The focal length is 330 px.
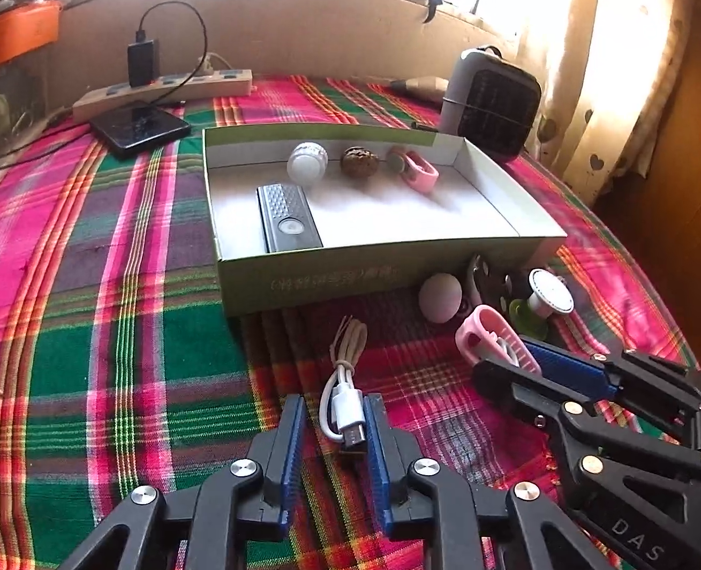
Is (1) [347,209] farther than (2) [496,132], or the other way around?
(2) [496,132]

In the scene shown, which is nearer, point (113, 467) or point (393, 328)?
point (113, 467)

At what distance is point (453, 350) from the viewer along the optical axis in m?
0.161

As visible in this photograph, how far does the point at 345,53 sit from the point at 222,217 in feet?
1.681

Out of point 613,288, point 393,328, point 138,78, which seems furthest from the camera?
point 138,78

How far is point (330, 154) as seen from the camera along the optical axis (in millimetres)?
259

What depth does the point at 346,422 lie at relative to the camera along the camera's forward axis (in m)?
0.103

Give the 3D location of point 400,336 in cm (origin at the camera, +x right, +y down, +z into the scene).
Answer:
(2.5, 2.5, 16.0)

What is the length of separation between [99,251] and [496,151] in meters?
0.409

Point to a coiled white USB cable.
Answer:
(346, 379)

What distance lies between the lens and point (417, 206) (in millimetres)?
245

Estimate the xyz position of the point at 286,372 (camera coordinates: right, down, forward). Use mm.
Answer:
(-27, 37, 134)

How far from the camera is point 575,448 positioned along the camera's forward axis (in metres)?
0.076

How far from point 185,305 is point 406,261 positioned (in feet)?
0.360

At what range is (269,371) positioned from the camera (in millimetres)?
132

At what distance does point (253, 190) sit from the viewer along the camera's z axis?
0.215 meters

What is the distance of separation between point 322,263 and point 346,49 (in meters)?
0.567

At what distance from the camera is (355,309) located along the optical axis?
0.165m
